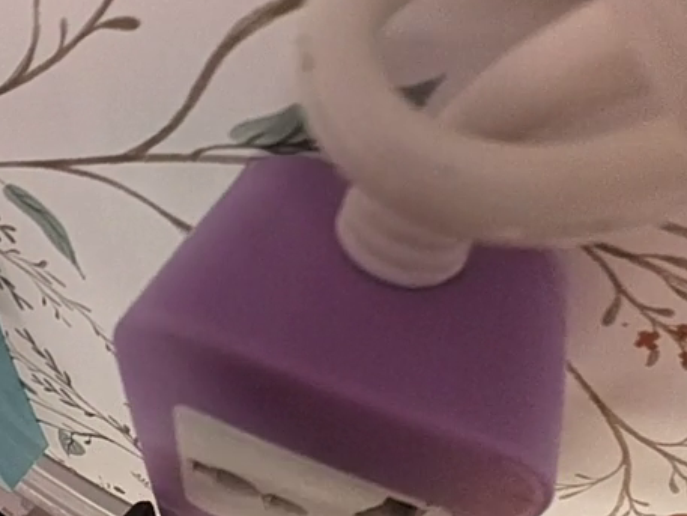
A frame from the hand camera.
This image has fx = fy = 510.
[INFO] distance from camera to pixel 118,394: 0.133 meters
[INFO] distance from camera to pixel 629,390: 0.072 meters
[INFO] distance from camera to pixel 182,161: 0.074 meters
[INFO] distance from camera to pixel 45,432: 0.194 meters
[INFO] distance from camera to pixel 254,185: 0.057 meters
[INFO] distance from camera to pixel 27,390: 0.167 meters
